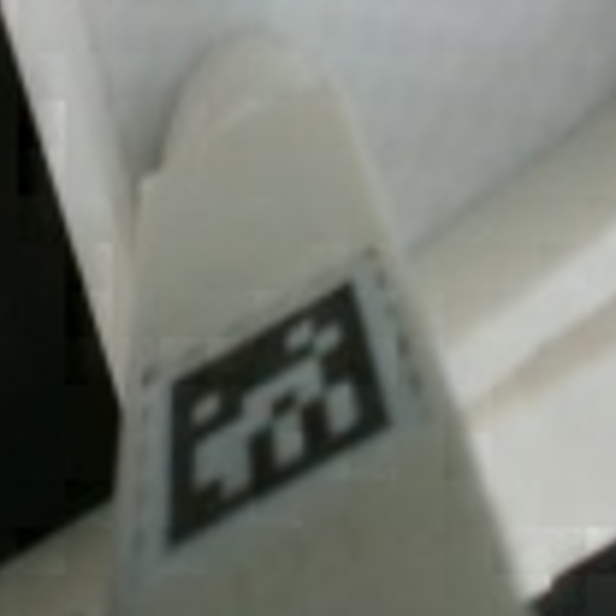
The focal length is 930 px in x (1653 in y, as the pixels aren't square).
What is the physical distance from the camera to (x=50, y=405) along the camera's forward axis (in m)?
0.17

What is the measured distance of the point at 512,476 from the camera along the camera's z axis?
0.16 metres

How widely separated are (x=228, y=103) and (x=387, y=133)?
3.3 centimetres

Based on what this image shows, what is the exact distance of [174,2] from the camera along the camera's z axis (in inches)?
6.30

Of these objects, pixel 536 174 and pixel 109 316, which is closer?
pixel 109 316

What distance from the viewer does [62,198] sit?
0.14 m

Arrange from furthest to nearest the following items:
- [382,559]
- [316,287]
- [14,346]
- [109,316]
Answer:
[14,346]
[109,316]
[316,287]
[382,559]

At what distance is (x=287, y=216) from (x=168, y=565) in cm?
3.5

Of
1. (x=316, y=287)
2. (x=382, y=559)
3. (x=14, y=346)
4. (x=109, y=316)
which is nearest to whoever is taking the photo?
(x=382, y=559)

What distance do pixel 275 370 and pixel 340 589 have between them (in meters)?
0.02

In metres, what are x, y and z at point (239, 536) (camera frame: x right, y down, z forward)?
(-0.006, 0.010, 0.077)

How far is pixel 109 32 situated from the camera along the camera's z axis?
15.9 cm

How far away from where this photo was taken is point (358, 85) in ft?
0.55

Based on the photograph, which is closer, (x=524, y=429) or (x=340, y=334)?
(x=340, y=334)

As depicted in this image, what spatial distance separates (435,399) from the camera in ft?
0.25

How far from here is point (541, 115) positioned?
17.4 cm

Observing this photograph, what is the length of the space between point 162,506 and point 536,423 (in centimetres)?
9.1

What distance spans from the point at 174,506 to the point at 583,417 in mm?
96

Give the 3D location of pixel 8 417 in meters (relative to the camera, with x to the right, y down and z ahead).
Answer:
(-0.056, 0.012, 0.173)

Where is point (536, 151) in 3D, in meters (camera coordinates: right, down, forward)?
(0.042, -0.016, 0.175)

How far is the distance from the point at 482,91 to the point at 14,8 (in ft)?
0.27

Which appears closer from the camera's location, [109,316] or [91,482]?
[109,316]

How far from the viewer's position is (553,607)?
0.649ft
